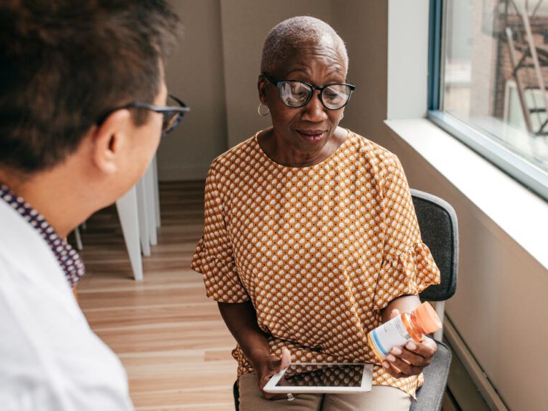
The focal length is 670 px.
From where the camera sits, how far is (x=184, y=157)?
5433 mm

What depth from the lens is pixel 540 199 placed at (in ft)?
6.56

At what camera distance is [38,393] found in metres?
0.66

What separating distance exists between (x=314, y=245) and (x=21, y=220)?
860mm

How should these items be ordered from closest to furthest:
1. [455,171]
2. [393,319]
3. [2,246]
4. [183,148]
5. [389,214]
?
[2,246]
[393,319]
[389,214]
[455,171]
[183,148]

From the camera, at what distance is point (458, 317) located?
2309 millimetres

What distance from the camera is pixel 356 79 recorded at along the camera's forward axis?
13.3 feet

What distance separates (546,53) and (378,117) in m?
1.36

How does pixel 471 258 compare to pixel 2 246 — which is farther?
pixel 471 258

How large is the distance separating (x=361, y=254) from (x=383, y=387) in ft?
0.99

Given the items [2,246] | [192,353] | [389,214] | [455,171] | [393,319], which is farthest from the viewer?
[192,353]

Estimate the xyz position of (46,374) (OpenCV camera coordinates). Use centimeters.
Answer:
(-22, 16, 66)

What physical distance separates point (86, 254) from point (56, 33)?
3392mm

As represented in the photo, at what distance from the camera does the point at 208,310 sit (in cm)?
326

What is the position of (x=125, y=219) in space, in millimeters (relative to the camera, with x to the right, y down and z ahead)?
(-772, 74, 3539)

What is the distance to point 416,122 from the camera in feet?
10.4

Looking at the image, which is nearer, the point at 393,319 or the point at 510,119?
the point at 393,319

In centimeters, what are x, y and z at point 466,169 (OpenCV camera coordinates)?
(68, -13, 234)

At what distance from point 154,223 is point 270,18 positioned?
189 centimetres

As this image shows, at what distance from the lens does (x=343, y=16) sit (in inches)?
173

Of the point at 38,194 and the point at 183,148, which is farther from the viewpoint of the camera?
the point at 183,148

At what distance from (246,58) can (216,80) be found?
0.34 meters

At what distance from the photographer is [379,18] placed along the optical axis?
131 inches
